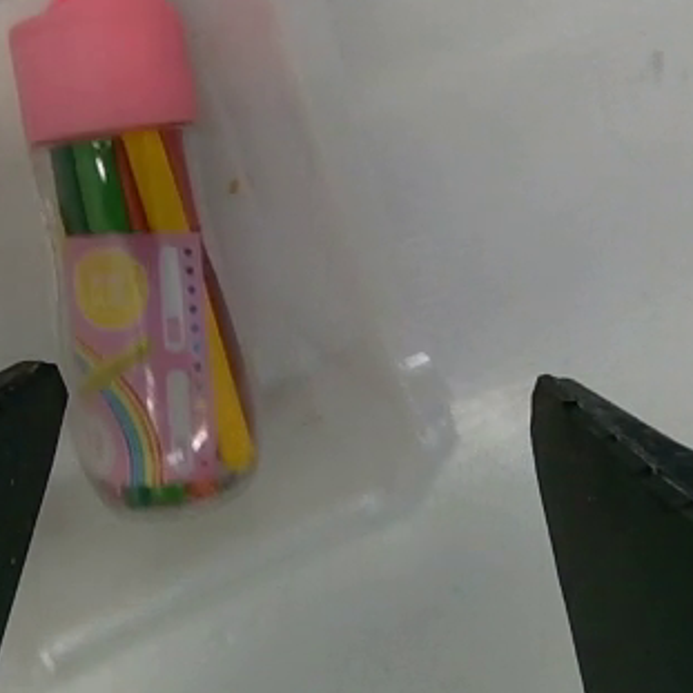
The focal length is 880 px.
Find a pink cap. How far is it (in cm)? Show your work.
Position in the image: (99, 61)
Endpoints: (14, 62), (183, 34)
Apparent size = √((183 − 14)² + (62 − 34)²) = 171 px
Actual size ≈ 3.9 cm
Depth = focal length × actual size / apparent size = 880 × 3.9 / 171 = 20.1 cm
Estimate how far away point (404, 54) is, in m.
0.26
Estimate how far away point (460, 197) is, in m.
0.27
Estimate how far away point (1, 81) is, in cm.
22.2
